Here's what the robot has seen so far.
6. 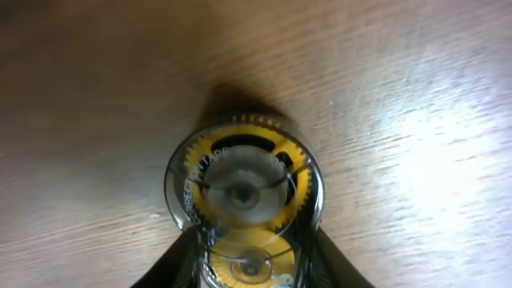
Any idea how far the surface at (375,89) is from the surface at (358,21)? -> ~2.1 cm
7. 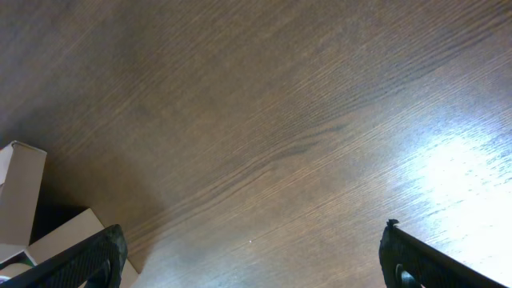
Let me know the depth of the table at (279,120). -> ~31.6 cm
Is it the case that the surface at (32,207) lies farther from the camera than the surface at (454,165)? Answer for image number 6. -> Yes
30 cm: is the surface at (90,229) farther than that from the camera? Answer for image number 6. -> No
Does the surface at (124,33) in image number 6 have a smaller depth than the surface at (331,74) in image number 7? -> Yes
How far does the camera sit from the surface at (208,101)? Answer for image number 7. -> ~32.3 cm
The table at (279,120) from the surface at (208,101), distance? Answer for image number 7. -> ~9.1 cm
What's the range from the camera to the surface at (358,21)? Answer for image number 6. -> ~7.3 cm
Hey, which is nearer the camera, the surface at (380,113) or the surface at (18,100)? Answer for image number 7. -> The surface at (380,113)
